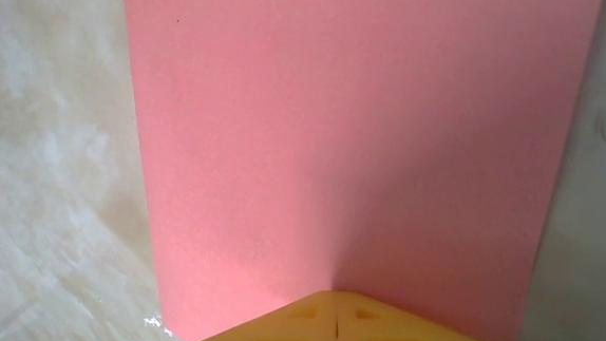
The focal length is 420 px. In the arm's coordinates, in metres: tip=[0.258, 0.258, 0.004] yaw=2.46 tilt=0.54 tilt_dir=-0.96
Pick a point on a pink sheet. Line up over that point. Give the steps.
Pink sheet: pixel (357, 65)
Spot straight below the gripper: (340, 311)
Error right in the picture ~ 0.006 m
Error up in the picture ~ 0.055 m
Picture right, in the arm's axes = (cos(yaw), sin(yaw)) = (cos(2.46), sin(2.46)) = (-0.777, 0.630)
Picture up, in the arm's axes = (-sin(yaw), cos(yaw)) = (-0.630, -0.777)
Move = error right * picture right + error up * picture up = 0.006 * (-0.777, 0.630) + 0.055 * (-0.630, -0.777) = (-0.039, -0.039) m
Target = tip + move = (0.258, 0.258) + (-0.039, -0.039) = (0.219, 0.219) m
Distance to move = sqrt((-0.039)**2 + (-0.039)**2) = 0.055 m
Lined up before moving (within 0.02 m)? 0.055 >= 0.02, so no
